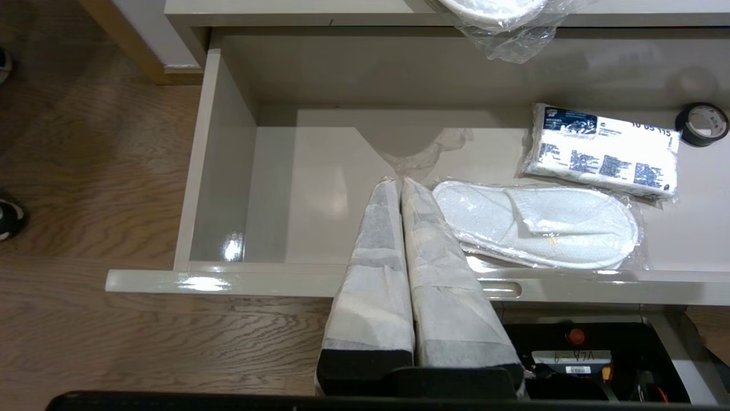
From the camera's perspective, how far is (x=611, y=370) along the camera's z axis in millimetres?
601

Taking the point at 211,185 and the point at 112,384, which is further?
the point at 112,384

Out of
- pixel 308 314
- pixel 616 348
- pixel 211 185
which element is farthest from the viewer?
pixel 308 314

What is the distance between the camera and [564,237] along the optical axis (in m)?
0.469

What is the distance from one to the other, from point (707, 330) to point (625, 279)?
767 mm

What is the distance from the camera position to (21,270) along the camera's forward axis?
40.23 inches

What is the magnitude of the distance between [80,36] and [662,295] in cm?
162.7

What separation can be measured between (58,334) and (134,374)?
0.864 feet

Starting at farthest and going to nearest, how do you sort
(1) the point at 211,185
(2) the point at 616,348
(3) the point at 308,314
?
(3) the point at 308,314, (2) the point at 616,348, (1) the point at 211,185

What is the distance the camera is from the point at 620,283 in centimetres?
33.3

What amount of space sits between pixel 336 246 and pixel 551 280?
28.4 cm

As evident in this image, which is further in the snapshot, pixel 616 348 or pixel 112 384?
pixel 112 384

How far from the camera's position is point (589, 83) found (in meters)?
0.499

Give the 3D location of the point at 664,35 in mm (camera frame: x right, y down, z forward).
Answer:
(328, -194, 400)

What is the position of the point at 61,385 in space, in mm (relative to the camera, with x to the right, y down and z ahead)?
(-760, 432, 915)

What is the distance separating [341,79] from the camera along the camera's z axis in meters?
0.507

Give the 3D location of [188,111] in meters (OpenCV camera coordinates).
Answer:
(-0.527, -0.301, 1.092)

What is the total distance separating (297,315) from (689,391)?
29.63 inches

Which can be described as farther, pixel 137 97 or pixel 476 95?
pixel 137 97

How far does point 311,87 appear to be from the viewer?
0.532 meters

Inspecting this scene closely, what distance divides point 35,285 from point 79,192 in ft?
0.904

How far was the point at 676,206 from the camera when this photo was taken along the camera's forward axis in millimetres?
526

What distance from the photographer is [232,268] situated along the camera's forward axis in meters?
0.365
